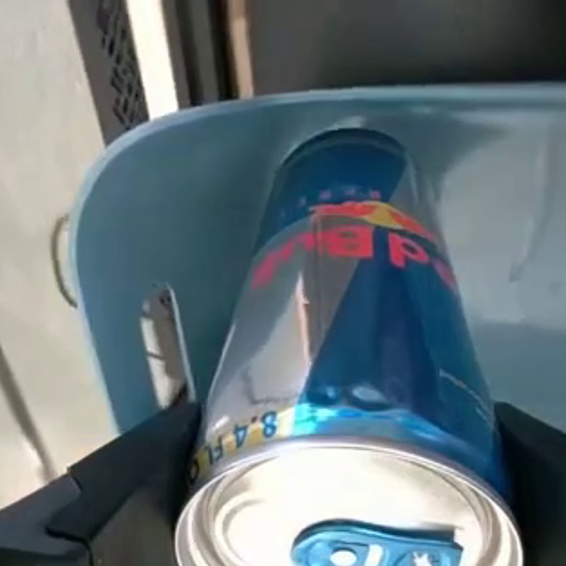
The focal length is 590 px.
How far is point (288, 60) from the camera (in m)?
0.23
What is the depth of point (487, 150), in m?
0.22
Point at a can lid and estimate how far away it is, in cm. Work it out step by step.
Position in the image: (349, 543)
Edge pixels: (176, 542), (519, 542)
Size in the image = 519 − 176 = 343 px
Real size ≈ 4.8 cm
Distance = focal length × real size / size in the image = 590 × 4.8 / 343 = 8.3 cm
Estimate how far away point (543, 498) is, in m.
0.08
